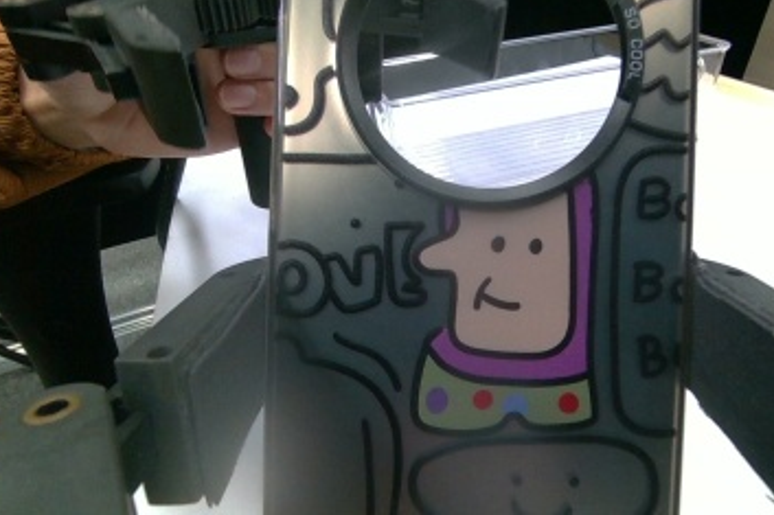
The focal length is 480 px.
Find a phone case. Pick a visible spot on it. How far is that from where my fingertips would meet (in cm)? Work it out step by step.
Where the fingertips would meet: at (468, 288), depth ≈ 11.2 cm
Phone case: at (481, 191), depth ≈ 7.7 cm
Ahead = object depth - fingertip depth = 7.7 - 11.2 = -3.5 cm
Right of the fingertips ≈ -0.1 cm
Down from the fingertips ≈ -1.8 cm
Total distance = √(ahead² + right² + down²) = √((-3.5)² + (-0.1)² + (-1.8)²) = 3.9 cm
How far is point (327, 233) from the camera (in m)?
0.079
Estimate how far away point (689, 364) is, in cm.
8.0
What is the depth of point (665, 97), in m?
0.077
